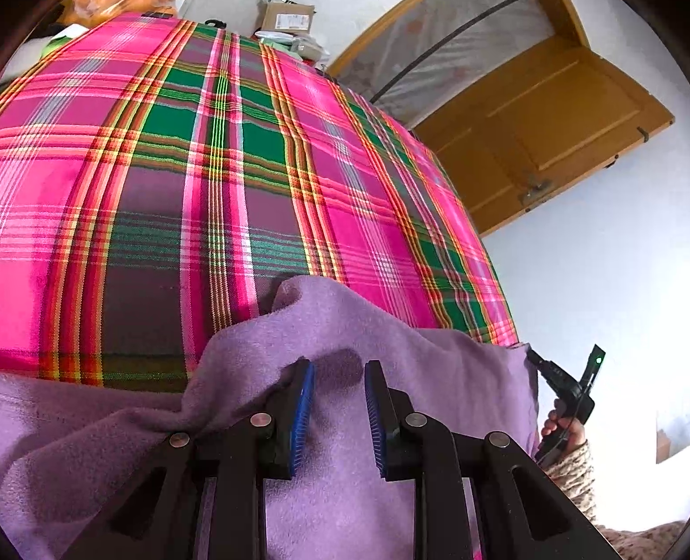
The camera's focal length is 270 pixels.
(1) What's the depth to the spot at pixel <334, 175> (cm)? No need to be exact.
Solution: Approx. 23 centimetres.
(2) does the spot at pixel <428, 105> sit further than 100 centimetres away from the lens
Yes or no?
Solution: Yes.
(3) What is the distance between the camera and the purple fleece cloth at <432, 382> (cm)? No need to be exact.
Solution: Approx. 18 centimetres.
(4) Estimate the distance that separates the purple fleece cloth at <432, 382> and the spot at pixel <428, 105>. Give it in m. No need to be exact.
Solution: Approx. 1.98 metres.
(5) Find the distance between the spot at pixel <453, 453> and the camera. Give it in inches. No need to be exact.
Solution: Approx. 2 inches.
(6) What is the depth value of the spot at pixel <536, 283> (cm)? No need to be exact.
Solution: Approx. 114 centimetres.
